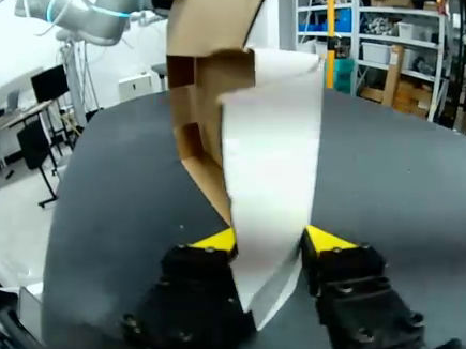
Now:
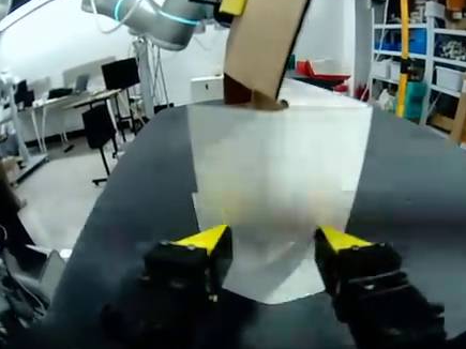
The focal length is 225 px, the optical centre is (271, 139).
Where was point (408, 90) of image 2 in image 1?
[336, 67]
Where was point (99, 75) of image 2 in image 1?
[29, 89]
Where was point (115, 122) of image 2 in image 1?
[49, 137]
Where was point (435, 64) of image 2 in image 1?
[361, 41]
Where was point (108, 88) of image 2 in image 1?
[39, 101]
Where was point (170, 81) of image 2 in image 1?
[99, 85]
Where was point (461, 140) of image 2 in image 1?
[393, 108]
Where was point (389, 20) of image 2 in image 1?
[314, 3]
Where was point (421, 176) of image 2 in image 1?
[363, 137]
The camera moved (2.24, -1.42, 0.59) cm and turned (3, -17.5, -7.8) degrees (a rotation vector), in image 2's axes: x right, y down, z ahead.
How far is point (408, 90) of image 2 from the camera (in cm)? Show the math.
In image 1: (336, 67)
Lens distortion: too large to triangulate
Estimated depth: about 224.2 cm
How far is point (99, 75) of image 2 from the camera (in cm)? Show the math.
In image 1: (29, 89)
Lens distortion: too large to triangulate
Estimated depth: about 244.7 cm
